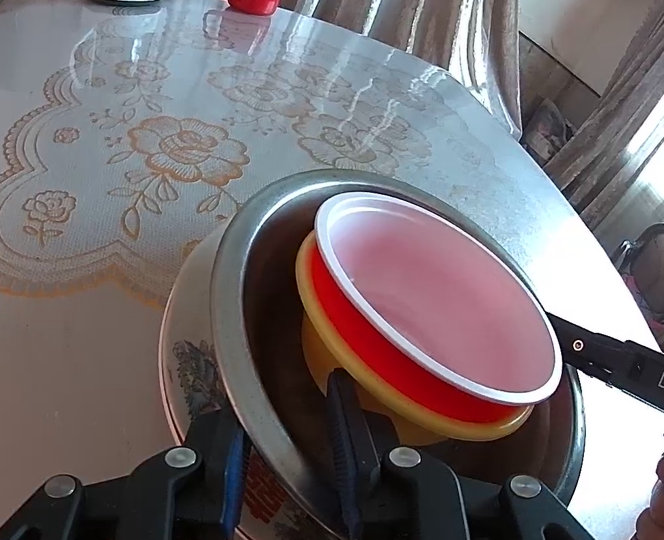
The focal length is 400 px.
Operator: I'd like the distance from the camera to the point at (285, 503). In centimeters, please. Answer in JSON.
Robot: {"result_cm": 11.2}
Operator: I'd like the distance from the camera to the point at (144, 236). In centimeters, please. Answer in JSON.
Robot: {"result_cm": 20.1}
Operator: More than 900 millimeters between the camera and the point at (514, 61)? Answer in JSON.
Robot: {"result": true}
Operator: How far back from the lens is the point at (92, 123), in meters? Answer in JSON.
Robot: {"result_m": 0.244}
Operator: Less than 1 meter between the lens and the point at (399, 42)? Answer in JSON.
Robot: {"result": false}
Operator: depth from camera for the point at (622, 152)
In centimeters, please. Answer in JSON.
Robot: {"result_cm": 183.7}
